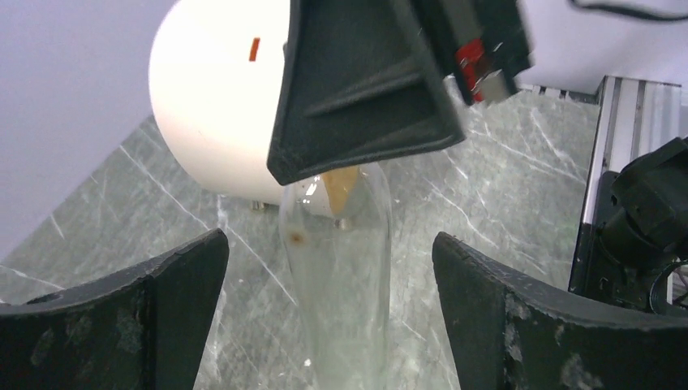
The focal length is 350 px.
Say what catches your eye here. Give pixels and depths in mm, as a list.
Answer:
- cream drum box (210,97): 294 mm
- wine bottle (337,268): 167 mm

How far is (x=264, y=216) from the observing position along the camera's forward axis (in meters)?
0.481

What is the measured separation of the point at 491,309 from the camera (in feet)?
0.301

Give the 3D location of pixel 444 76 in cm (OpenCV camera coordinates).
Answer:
(3.1, -3.7, 10.7)

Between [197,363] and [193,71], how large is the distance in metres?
0.252

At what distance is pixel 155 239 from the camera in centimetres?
48.8

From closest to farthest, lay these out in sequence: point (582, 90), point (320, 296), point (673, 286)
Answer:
point (320, 296) → point (673, 286) → point (582, 90)

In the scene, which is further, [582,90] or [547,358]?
[582,90]

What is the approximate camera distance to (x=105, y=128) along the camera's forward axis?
586 mm

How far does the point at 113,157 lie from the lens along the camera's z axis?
595 millimetres

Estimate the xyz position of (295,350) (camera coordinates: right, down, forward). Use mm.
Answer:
(-51, 166, 379)

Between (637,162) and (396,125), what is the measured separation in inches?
11.94

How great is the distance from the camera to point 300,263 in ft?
0.542

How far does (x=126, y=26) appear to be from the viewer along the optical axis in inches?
22.38

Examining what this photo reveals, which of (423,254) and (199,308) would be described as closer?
(199,308)

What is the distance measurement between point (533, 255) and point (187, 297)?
1.284 feet

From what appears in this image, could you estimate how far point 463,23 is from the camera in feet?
0.313

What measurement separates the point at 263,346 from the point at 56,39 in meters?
0.515
